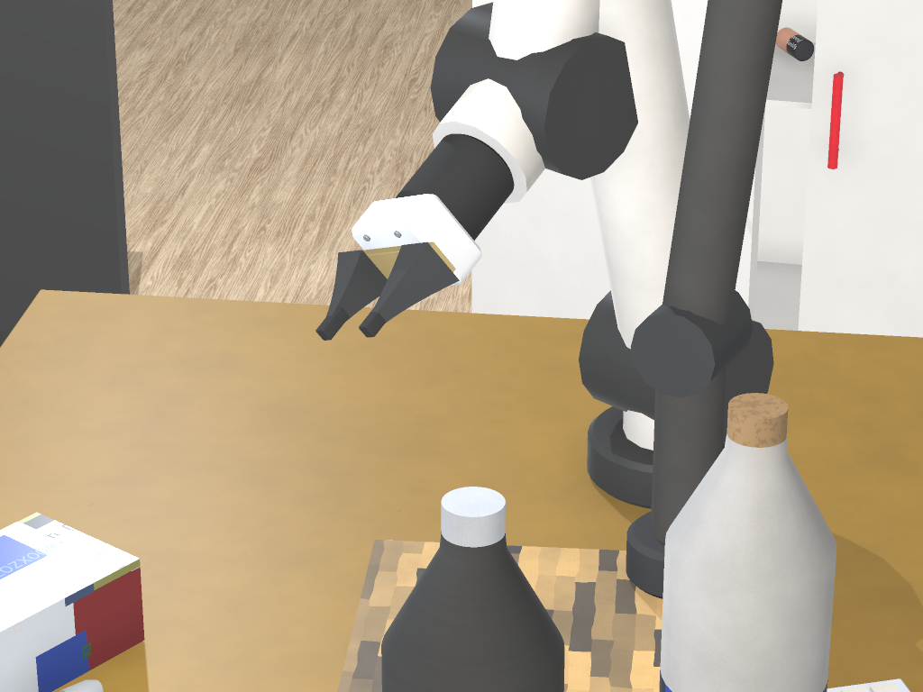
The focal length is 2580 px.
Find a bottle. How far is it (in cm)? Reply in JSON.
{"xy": [749, 569], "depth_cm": 129.1}
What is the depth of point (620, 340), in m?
1.839
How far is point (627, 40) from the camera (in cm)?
167.1
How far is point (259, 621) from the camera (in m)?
1.710
